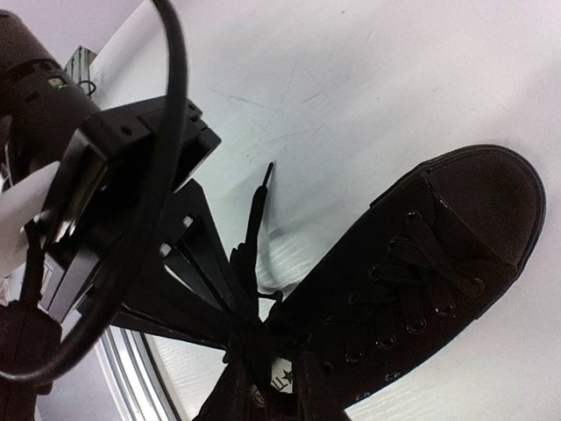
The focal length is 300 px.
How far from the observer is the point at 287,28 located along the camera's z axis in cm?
24.1

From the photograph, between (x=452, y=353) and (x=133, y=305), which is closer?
(x=133, y=305)

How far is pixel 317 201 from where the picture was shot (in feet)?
0.679

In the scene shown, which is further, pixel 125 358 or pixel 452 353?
pixel 125 358

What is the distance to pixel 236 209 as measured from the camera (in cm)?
23.8

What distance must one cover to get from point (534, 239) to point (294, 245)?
0.152 metres

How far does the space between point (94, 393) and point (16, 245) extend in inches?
13.77

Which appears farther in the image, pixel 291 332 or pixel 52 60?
pixel 291 332

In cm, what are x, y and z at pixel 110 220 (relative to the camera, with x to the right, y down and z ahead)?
(-5.2, 0.3, 8.7)

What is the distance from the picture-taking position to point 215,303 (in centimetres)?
13.3

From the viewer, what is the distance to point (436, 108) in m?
0.175

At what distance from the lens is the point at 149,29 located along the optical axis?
0.359 meters

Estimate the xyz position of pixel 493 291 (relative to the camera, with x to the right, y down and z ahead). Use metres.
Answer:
(0.107, 0.039, 0.117)

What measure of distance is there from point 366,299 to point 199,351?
0.168 meters

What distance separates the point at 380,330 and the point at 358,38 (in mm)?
210

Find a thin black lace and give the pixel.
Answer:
[256,211]

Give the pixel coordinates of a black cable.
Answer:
[150, 175]

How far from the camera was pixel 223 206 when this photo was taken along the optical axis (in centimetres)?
24.5

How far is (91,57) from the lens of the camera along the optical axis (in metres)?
0.446
